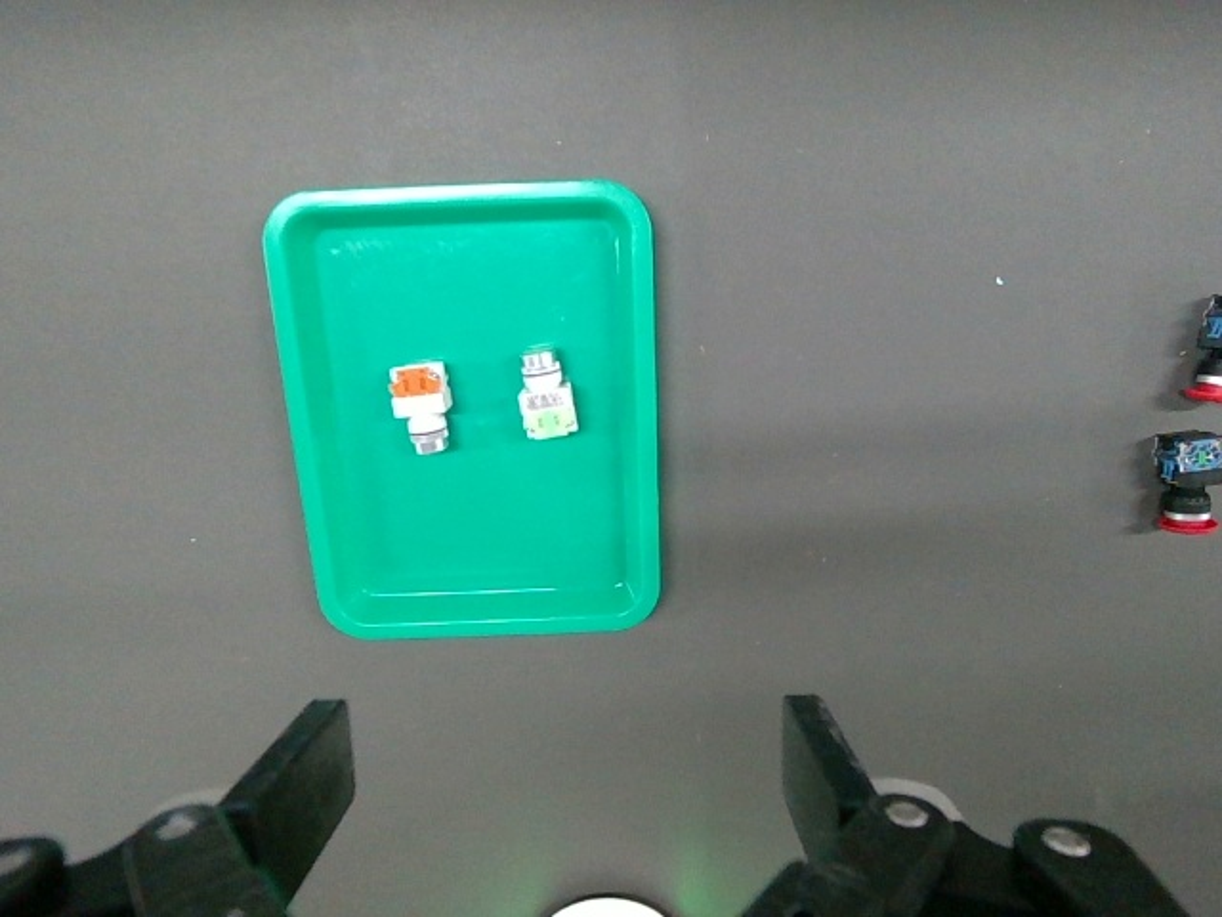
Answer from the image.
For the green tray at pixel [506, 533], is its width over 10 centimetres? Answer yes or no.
yes

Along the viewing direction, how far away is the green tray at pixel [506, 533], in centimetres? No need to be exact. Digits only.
59

